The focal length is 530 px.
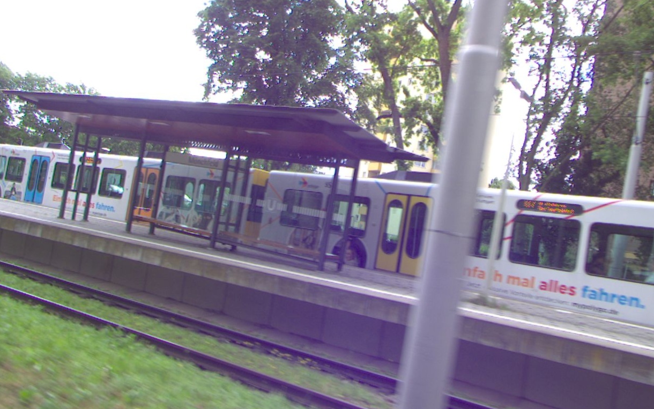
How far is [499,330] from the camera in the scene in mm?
7269

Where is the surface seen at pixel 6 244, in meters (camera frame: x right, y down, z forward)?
(-8.92, 1.08, 15.15)

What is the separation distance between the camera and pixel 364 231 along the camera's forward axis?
17321 millimetres

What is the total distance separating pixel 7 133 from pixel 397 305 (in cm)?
8948

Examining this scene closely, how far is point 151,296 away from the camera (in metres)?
11.7

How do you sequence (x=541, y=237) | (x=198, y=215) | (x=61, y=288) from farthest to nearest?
(x=198, y=215) > (x=541, y=237) > (x=61, y=288)

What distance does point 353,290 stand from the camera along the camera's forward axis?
8.83 metres

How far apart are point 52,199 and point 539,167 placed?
883 inches

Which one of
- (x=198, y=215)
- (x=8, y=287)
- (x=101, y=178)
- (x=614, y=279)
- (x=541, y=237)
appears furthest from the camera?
(x=101, y=178)

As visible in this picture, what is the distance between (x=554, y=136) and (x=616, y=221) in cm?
1490

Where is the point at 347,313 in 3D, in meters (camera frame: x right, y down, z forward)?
(0.37, 1.86, 9.30)

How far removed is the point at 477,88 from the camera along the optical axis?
11.6 feet

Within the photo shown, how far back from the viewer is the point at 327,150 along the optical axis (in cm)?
1172

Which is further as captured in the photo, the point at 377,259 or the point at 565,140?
the point at 565,140

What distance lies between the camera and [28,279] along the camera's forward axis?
11.6m

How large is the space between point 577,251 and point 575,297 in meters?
0.98

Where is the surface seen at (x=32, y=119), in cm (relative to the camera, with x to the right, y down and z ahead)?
(-4410, -1222, 8191)

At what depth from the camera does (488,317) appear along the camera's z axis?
7.85m

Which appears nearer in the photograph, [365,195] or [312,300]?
[312,300]

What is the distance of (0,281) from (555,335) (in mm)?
10596

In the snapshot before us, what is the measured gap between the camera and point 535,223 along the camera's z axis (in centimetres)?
1438

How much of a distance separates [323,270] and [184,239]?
6001mm

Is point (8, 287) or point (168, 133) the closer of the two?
point (8, 287)
